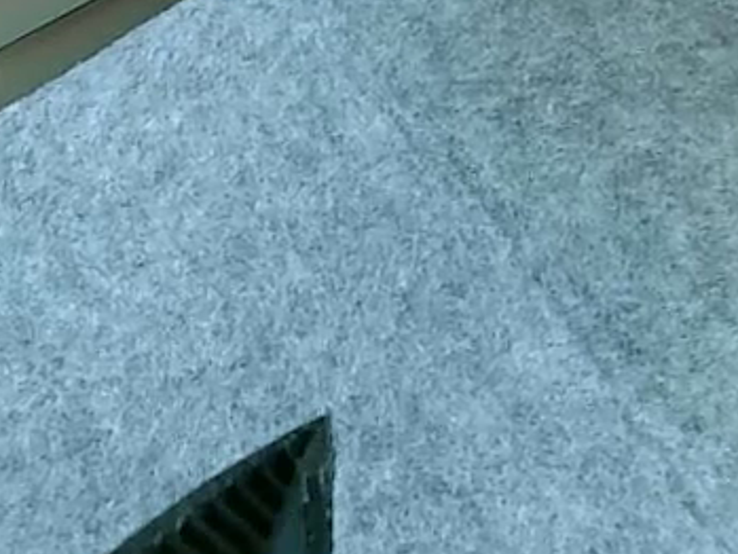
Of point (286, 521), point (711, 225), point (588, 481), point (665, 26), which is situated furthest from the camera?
point (665, 26)

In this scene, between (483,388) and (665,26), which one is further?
(665,26)

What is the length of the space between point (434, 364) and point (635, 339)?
1.62 inches

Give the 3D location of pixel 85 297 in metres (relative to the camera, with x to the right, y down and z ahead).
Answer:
(-0.062, 0.004, 0.211)

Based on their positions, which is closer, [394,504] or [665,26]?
[394,504]

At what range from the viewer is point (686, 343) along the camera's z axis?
0.632 feet

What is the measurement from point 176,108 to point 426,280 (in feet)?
0.248

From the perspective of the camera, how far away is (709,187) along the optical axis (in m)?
0.207

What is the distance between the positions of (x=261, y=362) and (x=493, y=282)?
0.171 ft

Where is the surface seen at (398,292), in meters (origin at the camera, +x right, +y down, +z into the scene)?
(0.006, 0.003, 0.204)

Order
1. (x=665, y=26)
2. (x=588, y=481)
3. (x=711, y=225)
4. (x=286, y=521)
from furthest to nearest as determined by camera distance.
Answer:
1. (x=665, y=26)
2. (x=711, y=225)
3. (x=588, y=481)
4. (x=286, y=521)

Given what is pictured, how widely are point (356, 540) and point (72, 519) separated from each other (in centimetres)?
5.7

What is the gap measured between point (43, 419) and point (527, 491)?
0.330 feet

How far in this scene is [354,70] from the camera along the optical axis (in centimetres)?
23.0

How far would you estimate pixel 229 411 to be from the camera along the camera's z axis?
19.6 cm

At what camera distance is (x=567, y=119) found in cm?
21.9

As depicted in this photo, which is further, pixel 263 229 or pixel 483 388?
pixel 263 229

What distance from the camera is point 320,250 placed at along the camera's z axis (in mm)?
210

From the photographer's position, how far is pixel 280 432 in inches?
7.60

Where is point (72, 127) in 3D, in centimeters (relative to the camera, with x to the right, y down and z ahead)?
(-7.1, -3.6, 23.1)

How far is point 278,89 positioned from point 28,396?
0.091 meters

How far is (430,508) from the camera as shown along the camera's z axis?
183 mm

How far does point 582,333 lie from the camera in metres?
0.196
